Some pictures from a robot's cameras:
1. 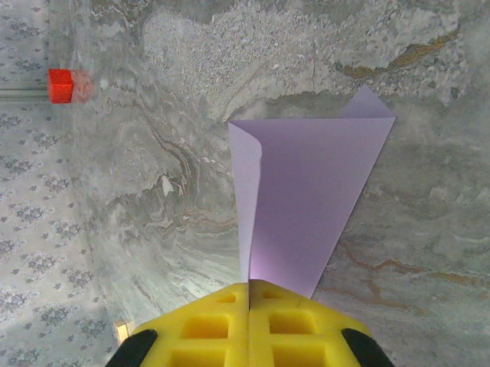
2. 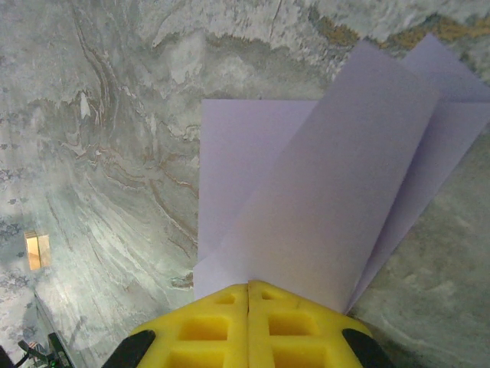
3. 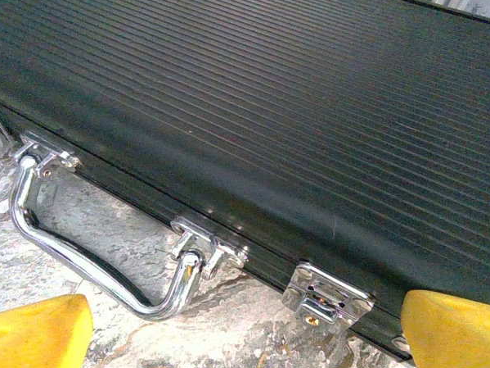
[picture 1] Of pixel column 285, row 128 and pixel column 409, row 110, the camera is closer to pixel column 409, row 110.
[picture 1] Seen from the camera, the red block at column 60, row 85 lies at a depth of 19.0 inches.
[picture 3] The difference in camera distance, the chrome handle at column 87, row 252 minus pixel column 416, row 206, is 1.8 inches.
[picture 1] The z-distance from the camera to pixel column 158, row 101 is 9.6 inches.
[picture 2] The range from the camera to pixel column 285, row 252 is 3.3 inches.
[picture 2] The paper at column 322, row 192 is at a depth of 2.9 inches.
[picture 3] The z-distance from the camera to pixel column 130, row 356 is 5.1 inches.
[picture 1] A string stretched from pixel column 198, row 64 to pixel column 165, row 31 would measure 2.0 inches.
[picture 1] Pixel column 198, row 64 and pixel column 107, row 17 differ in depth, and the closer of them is pixel column 198, row 64.
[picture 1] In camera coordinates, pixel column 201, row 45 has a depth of 7.1 inches.
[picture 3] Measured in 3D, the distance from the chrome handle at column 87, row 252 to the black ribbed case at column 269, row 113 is 4.2 inches.
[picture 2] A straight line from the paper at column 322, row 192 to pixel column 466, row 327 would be 1.5 inches long.
